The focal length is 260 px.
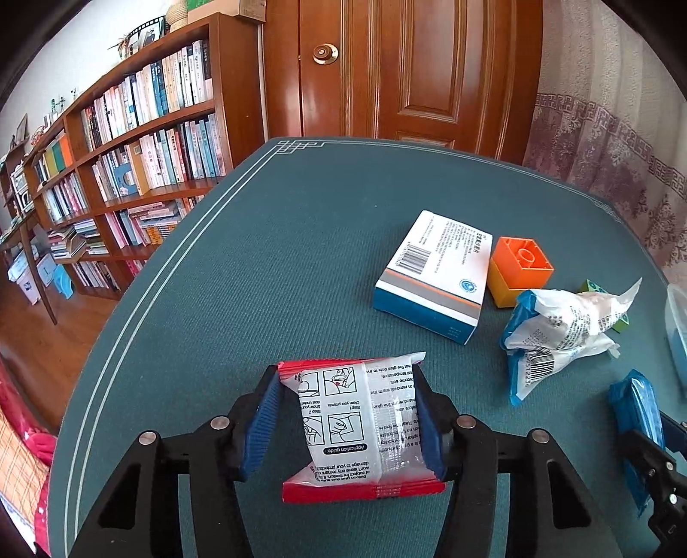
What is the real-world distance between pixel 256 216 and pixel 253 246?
5.0 centimetres

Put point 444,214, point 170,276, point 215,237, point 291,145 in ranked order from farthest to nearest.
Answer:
point 291,145 → point 444,214 → point 215,237 → point 170,276

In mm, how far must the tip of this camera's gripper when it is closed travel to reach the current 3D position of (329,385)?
32

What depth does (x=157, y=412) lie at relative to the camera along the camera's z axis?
11.5cm

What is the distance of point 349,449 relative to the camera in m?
0.086

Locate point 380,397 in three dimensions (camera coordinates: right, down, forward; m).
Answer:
(0.013, 0.037, 0.096)

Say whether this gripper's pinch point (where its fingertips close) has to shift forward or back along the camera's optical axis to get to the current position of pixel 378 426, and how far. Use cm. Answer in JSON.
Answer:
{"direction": "back", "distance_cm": 4.0}

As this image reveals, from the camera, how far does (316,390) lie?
98 millimetres

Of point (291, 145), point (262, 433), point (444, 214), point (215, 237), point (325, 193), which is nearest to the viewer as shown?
point (262, 433)

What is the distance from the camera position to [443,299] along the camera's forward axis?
0.472 ft

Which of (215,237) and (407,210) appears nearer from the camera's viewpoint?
(215,237)

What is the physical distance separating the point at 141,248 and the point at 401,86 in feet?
3.863

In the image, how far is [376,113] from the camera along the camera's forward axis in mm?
638

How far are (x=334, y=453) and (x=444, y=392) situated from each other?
0.236ft

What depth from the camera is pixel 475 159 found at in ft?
1.207

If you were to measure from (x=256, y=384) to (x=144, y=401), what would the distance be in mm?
77

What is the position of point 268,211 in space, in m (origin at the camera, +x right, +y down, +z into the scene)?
(-0.076, -0.089, 0.244)

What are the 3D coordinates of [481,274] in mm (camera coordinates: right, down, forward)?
(90, -18, 158)

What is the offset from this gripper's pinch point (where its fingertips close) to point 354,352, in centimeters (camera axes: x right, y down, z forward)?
(0.5, -0.7, 1.5)

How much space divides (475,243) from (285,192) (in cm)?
20.2

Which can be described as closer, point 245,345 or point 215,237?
point 245,345

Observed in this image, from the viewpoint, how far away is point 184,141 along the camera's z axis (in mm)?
594

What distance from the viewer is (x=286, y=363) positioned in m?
0.111

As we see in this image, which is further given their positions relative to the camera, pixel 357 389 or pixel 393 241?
pixel 393 241

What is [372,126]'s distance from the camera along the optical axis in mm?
669

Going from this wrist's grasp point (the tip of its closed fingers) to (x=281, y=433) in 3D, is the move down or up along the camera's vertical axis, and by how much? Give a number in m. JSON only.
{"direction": "down", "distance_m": 0.029}

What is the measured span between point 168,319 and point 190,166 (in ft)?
2.532
